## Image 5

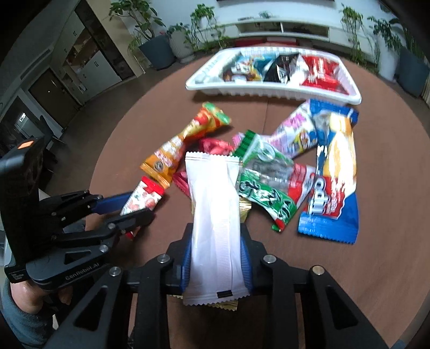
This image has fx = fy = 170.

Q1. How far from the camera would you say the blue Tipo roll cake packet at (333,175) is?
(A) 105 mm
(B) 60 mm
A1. (A)

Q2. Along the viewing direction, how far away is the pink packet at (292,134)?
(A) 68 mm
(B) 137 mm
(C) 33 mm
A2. (B)

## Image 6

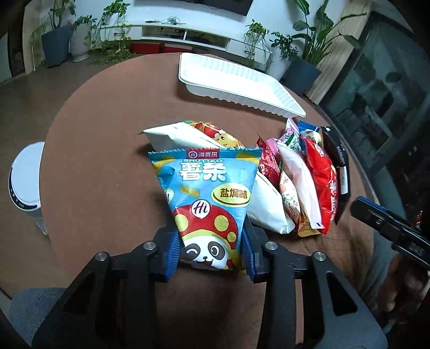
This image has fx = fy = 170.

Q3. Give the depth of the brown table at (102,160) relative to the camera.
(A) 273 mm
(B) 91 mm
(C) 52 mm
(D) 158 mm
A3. (D)

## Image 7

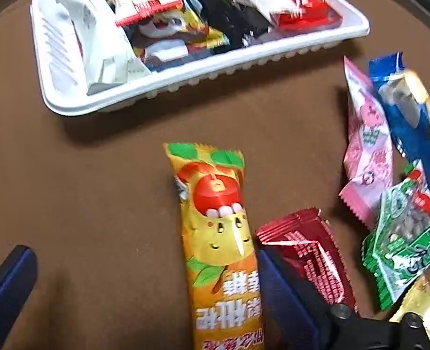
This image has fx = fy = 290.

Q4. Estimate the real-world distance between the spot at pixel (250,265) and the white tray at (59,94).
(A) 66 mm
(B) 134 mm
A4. (B)

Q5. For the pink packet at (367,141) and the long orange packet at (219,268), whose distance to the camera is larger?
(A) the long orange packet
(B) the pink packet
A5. (B)

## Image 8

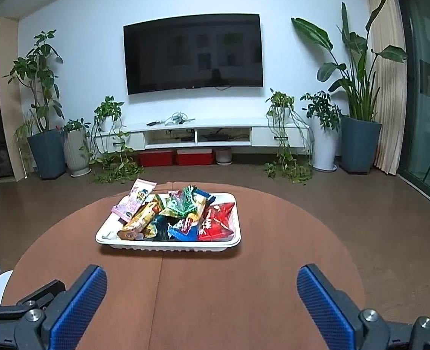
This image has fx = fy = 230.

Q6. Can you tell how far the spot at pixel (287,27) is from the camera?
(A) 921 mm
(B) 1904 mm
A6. (B)

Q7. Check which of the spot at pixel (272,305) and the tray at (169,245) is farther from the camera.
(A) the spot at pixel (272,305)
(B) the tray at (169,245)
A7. (B)

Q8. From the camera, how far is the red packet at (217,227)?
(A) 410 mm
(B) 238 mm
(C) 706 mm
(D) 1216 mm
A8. (A)

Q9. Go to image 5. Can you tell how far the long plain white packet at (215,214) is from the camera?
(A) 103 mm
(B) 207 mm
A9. (A)

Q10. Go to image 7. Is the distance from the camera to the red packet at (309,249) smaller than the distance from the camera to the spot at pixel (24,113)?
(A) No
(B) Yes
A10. (B)

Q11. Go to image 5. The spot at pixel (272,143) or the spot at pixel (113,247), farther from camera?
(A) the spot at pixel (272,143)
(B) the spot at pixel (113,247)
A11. (A)

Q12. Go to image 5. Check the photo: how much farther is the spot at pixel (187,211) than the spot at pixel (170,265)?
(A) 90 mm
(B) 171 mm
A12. (A)

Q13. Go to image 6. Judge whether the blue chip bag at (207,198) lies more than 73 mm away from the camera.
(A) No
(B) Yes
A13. (B)

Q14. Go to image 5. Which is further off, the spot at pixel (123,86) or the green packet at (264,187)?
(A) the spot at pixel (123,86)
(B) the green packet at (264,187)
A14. (A)

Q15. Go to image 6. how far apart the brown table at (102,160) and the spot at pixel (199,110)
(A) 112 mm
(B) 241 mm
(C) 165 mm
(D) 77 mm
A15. (C)

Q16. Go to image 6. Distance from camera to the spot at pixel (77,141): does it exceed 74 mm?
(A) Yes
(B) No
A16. (A)

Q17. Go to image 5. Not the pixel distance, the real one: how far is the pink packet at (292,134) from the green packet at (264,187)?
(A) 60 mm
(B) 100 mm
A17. (A)

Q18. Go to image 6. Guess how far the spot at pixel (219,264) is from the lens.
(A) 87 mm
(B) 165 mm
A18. (A)

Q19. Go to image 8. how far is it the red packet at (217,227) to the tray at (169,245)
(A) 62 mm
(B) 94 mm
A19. (B)

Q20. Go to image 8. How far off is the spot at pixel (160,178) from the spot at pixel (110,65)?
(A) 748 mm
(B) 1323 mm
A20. (B)

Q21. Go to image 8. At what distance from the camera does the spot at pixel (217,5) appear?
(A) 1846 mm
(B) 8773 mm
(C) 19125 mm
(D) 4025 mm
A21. (A)

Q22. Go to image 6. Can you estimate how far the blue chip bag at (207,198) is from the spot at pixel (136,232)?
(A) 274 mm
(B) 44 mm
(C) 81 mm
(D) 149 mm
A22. (C)

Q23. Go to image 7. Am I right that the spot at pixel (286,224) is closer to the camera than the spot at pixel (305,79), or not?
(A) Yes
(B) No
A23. (A)

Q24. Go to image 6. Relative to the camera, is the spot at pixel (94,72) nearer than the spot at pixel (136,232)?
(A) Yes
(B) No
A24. (B)

